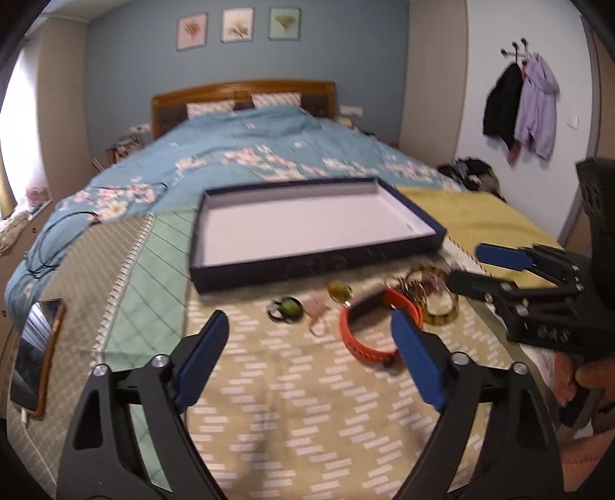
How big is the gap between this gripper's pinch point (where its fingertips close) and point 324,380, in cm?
6.4

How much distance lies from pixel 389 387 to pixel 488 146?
1.993m

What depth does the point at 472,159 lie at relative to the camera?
1.417m

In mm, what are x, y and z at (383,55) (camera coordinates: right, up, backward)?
(793, 2090, -1852)

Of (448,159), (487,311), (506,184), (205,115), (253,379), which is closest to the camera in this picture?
(253,379)

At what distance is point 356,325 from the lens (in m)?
0.193

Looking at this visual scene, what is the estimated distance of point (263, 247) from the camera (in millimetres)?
274

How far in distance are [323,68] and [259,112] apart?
2.882 feet

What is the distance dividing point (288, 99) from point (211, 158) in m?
1.490

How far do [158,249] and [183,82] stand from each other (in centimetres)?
234.2

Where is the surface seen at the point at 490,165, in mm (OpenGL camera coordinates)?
(1398, 641, -1361)

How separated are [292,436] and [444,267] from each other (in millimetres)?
245

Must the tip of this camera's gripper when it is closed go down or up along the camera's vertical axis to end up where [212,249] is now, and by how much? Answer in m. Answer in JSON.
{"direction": "up", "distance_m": 0.033}

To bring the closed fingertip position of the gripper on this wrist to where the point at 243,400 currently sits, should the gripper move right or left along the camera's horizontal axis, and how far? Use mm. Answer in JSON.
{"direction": "left", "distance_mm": 45}

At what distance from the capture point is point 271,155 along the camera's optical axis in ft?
2.824

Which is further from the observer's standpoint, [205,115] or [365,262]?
[205,115]

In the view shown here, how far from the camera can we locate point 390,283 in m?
0.236

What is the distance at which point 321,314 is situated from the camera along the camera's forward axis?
0.201 m

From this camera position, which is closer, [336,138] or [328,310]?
[328,310]

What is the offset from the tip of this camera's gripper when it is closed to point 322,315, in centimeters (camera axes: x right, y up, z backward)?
(1.1, -2.4, -6.9)

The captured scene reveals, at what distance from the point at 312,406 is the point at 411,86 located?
2.885 m

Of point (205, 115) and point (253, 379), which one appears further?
point (205, 115)

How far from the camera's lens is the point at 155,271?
8.99 inches

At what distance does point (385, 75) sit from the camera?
2006 mm

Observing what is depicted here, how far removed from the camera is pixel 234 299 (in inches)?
8.23

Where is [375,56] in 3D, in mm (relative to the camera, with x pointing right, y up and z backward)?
(700, 2051, -1857)

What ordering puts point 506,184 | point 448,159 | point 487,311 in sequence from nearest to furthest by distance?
point 487,311 → point 506,184 → point 448,159
